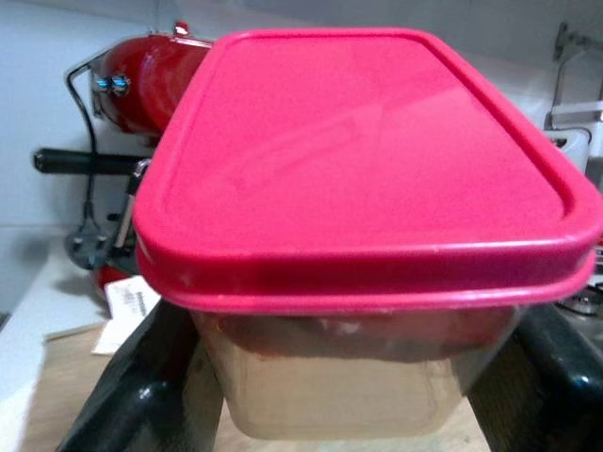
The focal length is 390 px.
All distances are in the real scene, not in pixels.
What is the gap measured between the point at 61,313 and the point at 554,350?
1.460ft

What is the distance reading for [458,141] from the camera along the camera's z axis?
63 millimetres

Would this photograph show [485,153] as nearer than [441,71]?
Yes

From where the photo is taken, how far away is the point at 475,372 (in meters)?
0.068

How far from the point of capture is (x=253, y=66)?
3.36 inches

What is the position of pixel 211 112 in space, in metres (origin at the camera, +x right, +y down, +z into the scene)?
(-0.017, -0.020, 0.068)

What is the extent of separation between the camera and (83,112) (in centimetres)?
42.2

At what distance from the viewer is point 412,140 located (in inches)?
2.50

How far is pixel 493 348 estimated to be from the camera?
6.3cm

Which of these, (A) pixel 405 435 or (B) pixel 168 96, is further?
(B) pixel 168 96

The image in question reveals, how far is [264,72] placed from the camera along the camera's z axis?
0.083m

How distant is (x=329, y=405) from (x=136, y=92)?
0.362 m

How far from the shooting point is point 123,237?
390 millimetres

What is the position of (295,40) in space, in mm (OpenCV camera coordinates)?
(-3, -47, 98)

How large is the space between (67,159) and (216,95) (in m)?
0.428

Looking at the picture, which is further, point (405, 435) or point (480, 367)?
point (405, 435)

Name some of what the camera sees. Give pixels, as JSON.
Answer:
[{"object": "pink lid", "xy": [367, 159]}]

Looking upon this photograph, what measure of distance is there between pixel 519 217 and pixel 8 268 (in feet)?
2.115
